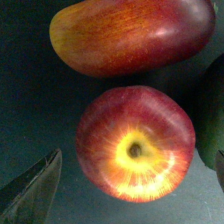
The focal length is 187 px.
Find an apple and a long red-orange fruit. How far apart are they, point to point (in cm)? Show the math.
Apple: at (135, 144), depth ≈ 9.9 cm
Long red-orange fruit: at (131, 35), depth ≈ 11.0 cm
Offset in the image plane ≈ 6.3 cm
Depth offset = 11.0 - 9.9 = 1.1 cm
Distance = sqrt(offset in the image plane^2 + depth offset^2) = sqrt(6.3^2 + 1.1^2) = 6.4 cm
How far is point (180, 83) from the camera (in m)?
0.163
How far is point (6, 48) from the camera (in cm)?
17.1
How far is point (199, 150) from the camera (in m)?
0.136
